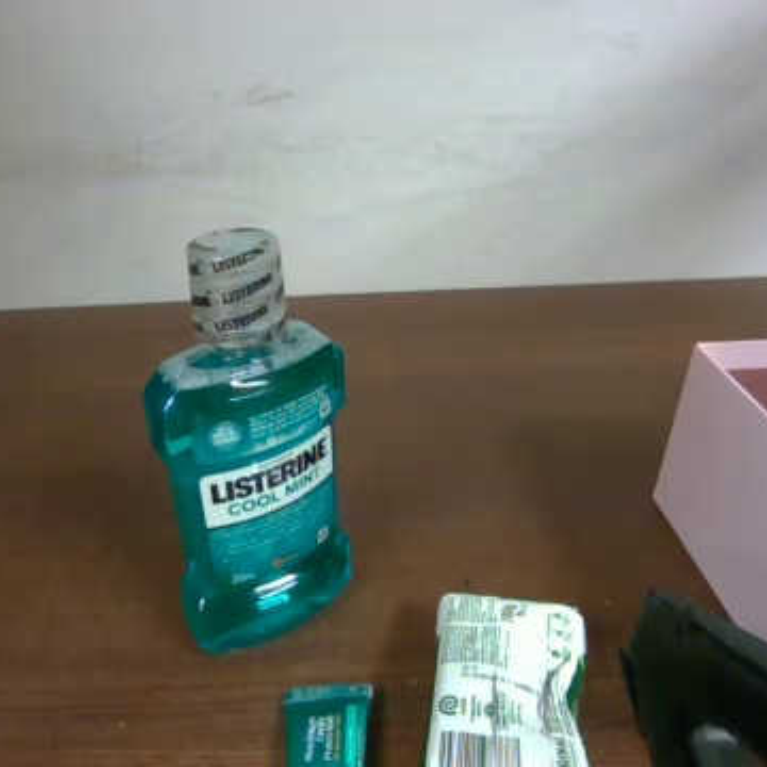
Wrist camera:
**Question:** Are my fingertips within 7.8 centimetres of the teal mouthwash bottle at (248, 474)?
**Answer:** No.

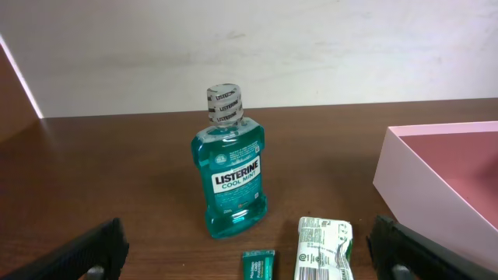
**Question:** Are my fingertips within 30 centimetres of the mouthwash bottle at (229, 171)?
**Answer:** Yes.

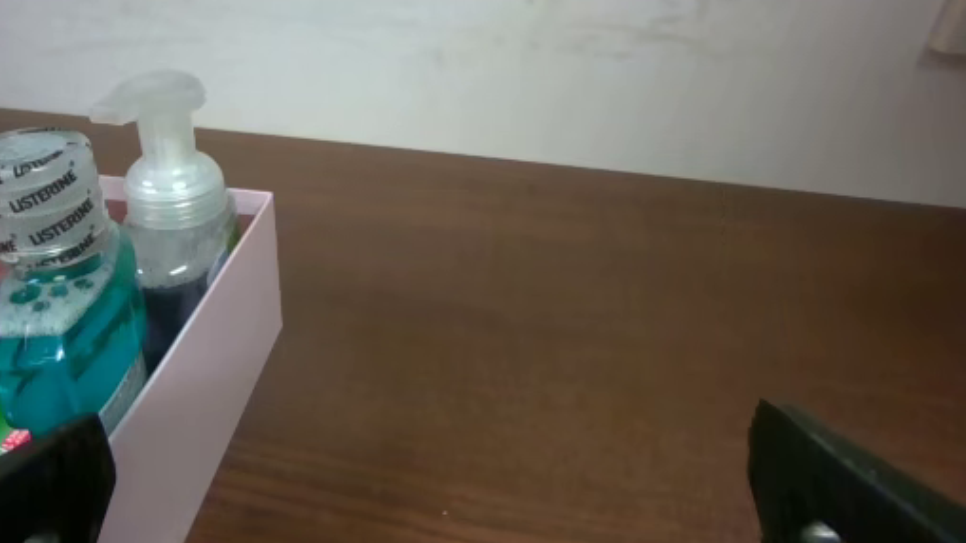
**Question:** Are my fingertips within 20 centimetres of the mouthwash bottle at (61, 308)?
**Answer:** Yes.

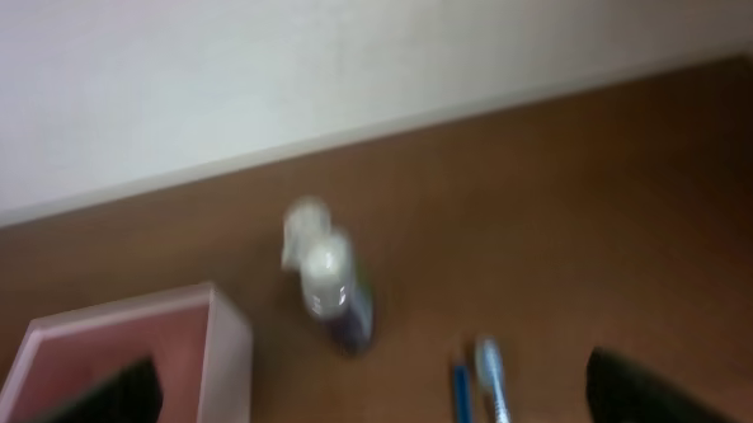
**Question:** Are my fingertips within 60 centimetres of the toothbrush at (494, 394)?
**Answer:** Yes.

